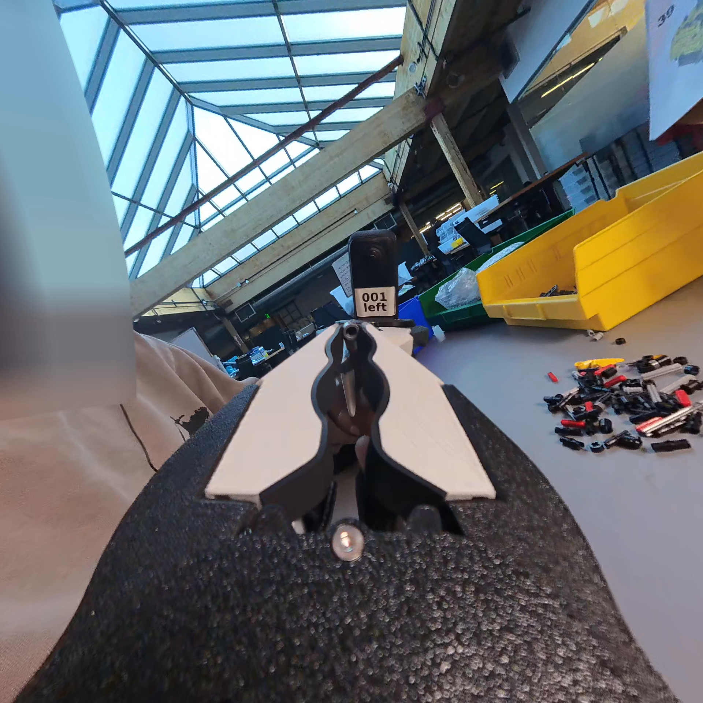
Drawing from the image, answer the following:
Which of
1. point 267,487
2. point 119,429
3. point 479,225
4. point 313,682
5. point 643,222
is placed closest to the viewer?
point 313,682

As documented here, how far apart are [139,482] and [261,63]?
646.9 cm

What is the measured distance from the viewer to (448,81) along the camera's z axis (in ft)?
15.945

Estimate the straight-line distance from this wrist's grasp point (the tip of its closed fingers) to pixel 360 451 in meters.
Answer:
0.156

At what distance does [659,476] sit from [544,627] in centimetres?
18.8

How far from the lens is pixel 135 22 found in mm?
3688

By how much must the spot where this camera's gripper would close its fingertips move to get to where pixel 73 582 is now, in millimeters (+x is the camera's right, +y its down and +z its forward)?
(-160, 148, 17)

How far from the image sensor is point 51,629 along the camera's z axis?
149 mm

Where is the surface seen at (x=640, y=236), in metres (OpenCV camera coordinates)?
(0.292, -0.116, 0.298)

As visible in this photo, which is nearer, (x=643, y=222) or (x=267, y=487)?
(x=267, y=487)

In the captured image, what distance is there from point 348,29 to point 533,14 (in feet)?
8.388

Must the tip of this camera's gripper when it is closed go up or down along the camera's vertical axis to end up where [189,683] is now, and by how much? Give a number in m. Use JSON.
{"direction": "down", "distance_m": 0.057}

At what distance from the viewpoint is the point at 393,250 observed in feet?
0.864

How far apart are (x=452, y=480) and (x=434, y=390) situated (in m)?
0.031

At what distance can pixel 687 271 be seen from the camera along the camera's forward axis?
31.2 cm

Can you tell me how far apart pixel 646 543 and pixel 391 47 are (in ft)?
22.905

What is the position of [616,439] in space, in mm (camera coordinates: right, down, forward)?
(172, 57, 192)

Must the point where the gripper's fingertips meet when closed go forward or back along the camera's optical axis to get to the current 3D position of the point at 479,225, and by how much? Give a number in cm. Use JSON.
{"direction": "forward", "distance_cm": 369.0}

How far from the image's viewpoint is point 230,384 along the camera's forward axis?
0.436m

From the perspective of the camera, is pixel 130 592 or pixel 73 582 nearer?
pixel 130 592

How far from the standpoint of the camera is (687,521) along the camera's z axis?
0.455ft

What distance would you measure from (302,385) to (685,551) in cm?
18.3

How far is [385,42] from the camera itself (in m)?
4.755

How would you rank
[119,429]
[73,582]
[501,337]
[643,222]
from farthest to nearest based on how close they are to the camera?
[501,337] > [643,222] > [119,429] > [73,582]

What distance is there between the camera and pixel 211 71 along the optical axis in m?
4.578

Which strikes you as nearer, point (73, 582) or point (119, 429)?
point (73, 582)

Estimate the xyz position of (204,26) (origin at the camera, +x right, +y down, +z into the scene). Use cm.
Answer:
(-196.2, -433.6, 393.5)
